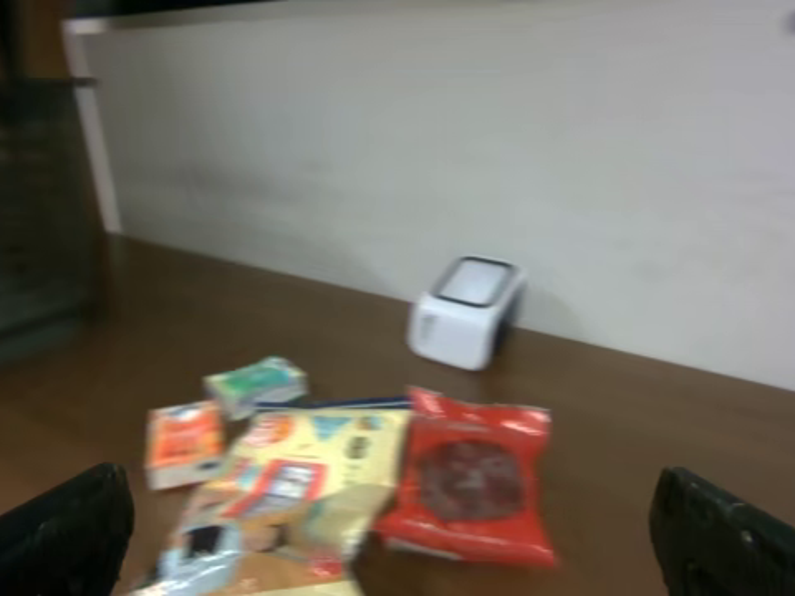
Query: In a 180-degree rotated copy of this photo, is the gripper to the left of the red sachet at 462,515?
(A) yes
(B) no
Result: B
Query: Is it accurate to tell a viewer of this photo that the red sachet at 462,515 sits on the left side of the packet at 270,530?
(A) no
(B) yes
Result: A
